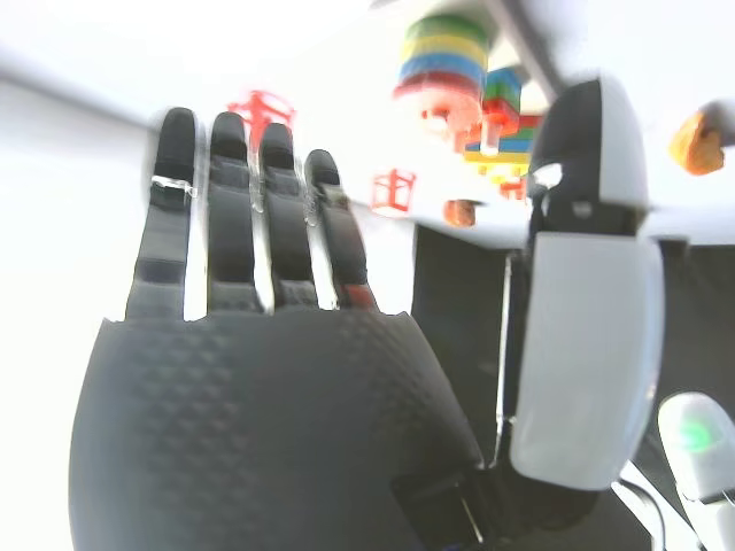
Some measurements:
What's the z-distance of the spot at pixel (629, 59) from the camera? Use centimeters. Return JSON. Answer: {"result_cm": 17.9}
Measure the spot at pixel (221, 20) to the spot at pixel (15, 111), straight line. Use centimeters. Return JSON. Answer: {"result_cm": 22.7}
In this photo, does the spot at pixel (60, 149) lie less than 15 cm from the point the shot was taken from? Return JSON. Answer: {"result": false}
